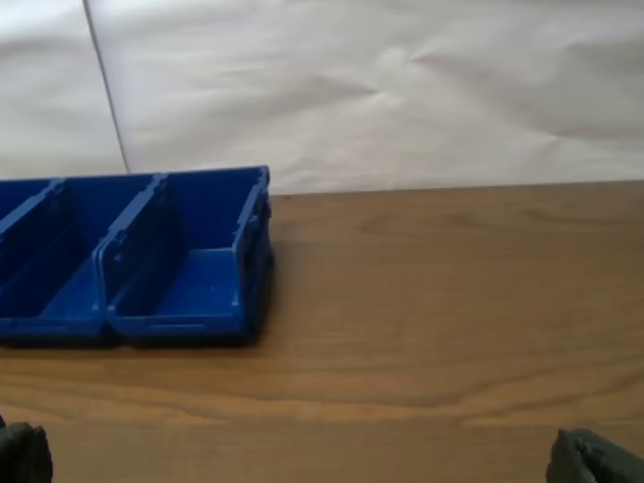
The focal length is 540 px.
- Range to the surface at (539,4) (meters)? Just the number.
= 0.511
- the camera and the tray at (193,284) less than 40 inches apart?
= yes
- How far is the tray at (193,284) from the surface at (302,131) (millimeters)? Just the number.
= 215
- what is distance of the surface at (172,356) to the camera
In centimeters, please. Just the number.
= 38.2
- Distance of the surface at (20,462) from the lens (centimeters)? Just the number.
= 8.6
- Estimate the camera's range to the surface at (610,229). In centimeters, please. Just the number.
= 50.3
